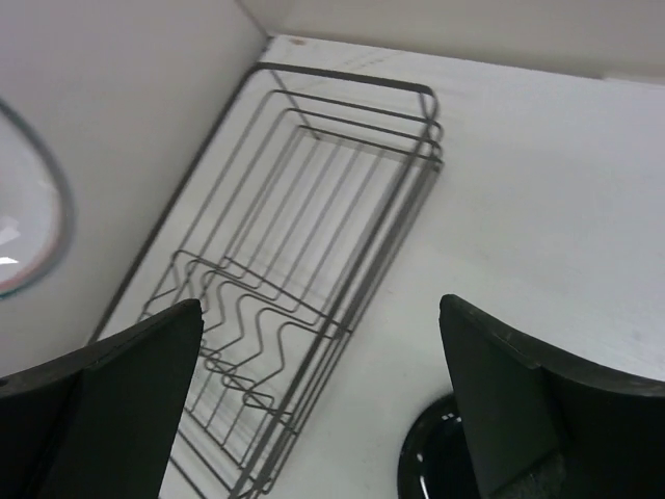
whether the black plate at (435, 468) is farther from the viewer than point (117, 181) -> no
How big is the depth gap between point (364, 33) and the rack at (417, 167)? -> approximately 9.5cm
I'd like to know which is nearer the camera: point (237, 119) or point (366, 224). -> point (366, 224)
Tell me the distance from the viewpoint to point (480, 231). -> approximately 38.7cm
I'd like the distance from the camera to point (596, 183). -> approximately 35.2cm
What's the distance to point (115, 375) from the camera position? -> approximately 9.1cm
